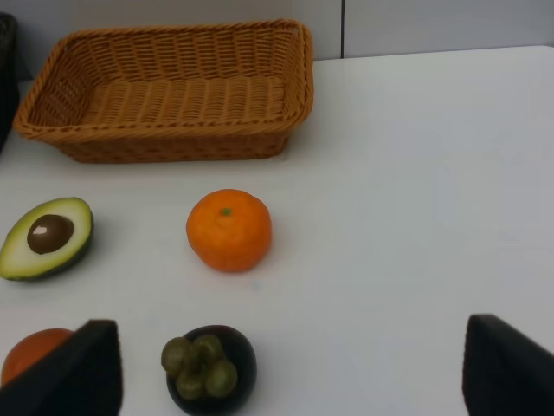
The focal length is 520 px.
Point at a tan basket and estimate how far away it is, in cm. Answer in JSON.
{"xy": [169, 96], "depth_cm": 65.4}
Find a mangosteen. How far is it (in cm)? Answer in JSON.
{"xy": [209, 368], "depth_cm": 34.5}
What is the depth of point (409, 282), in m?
0.435
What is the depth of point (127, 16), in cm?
64.3
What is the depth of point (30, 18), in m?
0.649
